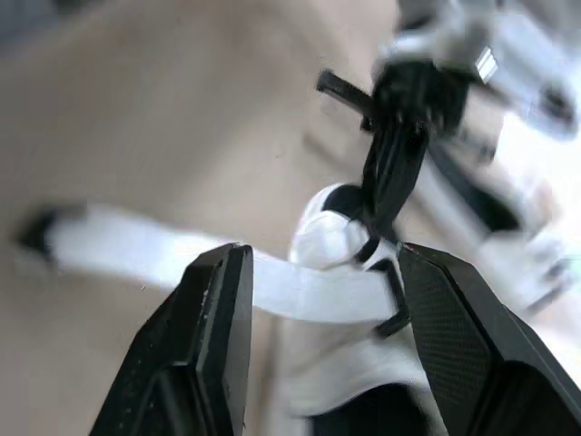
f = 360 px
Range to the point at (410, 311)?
3.9 inches
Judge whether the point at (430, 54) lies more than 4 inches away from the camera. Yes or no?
yes
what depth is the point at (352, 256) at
7.9 inches
